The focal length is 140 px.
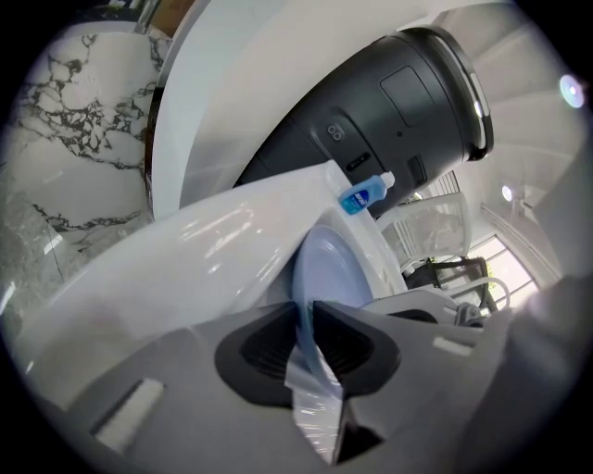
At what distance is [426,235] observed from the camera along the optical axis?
24.03 inches

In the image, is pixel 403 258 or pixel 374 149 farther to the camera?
pixel 403 258

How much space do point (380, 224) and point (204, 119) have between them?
2.499ft

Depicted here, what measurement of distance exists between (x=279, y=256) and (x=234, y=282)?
1.53 inches

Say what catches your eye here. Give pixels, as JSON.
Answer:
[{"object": "plate", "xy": [324, 268]}]

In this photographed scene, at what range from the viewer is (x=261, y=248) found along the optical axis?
0.091m

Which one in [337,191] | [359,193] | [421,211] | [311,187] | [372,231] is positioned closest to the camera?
[311,187]

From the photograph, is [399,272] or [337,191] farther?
[399,272]

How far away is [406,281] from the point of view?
0.755 m

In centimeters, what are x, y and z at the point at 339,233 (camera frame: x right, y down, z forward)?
(8.1, -0.3, 27.0)

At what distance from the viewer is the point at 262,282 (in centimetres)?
8.5

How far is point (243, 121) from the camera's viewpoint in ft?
0.791

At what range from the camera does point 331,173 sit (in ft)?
0.916

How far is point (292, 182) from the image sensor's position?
0.139m

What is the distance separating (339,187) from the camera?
29.2 centimetres

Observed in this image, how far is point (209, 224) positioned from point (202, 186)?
37.3 cm

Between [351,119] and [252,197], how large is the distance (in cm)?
41.8

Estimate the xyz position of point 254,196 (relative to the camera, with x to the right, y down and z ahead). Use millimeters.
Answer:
(-31, -27, 94)
